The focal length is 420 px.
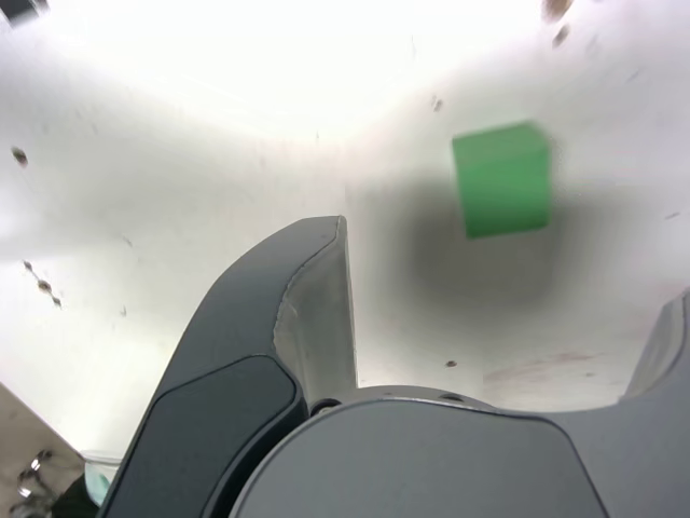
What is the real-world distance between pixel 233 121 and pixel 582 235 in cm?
21.0

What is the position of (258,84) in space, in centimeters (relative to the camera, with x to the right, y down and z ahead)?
(-4.4, -9.2, 22.1)

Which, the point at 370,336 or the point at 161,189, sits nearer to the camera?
the point at 161,189

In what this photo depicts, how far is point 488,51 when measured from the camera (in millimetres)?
195

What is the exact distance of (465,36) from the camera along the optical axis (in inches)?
7.62

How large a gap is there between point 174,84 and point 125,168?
69 millimetres

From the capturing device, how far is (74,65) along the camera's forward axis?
230 mm

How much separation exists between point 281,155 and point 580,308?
8.33 inches

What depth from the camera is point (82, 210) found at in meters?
0.289

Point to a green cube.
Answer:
[502, 180]

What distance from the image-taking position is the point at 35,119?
0.832ft

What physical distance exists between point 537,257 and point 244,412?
23.3 cm

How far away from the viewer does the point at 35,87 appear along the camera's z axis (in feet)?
0.792

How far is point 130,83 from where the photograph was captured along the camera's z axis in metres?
0.232

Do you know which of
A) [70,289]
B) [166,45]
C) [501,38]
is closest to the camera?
[501,38]

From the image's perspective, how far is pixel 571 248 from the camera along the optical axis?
9.75 inches

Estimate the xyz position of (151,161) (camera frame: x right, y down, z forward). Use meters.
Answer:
(-0.117, -0.060, 0.258)

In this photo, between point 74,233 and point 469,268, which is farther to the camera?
point 74,233
